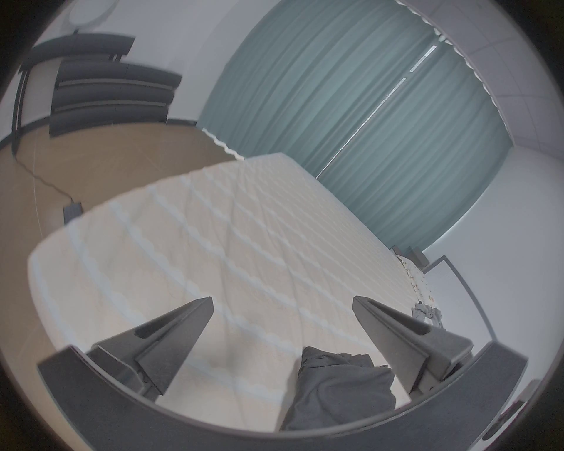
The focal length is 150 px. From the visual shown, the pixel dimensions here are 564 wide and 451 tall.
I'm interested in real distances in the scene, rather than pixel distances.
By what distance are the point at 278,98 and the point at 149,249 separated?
1.777 meters

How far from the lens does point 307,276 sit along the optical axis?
34.3cm

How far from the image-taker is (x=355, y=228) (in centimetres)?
97.4

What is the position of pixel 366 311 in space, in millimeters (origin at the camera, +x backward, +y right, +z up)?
(-70, 46, -47)

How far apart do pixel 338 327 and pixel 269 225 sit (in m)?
0.290

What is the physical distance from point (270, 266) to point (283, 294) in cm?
5.9

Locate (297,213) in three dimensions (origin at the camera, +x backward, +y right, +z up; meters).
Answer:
(-0.538, 0.056, 0.043)

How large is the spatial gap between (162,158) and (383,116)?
77.28 inches

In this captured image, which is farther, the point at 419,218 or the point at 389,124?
the point at 419,218

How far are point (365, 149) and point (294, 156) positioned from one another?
29.35 inches

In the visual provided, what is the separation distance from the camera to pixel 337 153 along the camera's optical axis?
4.626 ft

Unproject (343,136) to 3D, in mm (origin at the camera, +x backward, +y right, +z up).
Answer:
(-1317, 617, 889)

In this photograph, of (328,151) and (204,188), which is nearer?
(204,188)

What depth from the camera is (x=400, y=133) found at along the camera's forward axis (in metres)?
1.121

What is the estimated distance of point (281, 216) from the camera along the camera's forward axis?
456 millimetres

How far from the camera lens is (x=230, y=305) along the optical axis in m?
0.193

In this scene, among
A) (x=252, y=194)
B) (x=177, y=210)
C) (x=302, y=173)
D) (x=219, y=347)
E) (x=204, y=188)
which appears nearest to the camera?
(x=219, y=347)

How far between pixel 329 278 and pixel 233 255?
0.268 metres

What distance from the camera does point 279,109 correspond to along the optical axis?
136.0 cm

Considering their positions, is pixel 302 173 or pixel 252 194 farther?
pixel 302 173

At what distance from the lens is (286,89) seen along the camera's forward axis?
123.9cm

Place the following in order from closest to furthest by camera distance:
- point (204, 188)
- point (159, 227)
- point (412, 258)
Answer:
point (159, 227)
point (204, 188)
point (412, 258)

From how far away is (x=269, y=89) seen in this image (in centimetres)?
127.4
